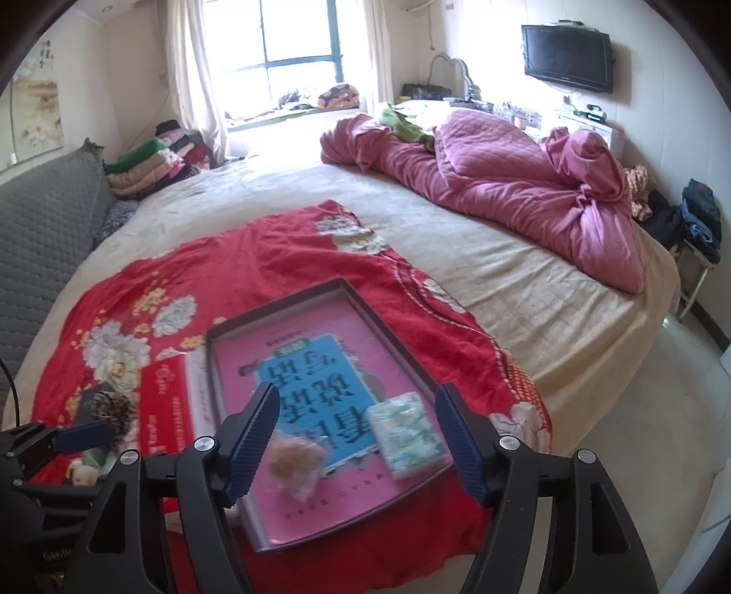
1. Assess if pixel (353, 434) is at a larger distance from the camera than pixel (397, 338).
No.
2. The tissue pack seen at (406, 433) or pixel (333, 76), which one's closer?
tissue pack seen at (406, 433)
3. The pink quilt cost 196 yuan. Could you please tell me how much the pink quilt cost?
The pink quilt cost 196 yuan.
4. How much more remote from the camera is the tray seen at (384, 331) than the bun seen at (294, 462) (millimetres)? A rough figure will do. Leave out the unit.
130
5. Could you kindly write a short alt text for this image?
Black gripper fingers facing a bed with bedding and a tray in a sunlit bedroom.
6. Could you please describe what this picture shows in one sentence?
A robot gripper is in front of a large bed with a red floral blanket, a tray holding a few packaged items, and a bunched pink quilt, in a bedroom with a window and a wall-mounted TV.
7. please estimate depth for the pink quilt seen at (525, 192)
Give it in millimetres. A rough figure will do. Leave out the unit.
540
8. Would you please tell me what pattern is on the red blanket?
A floral pattern
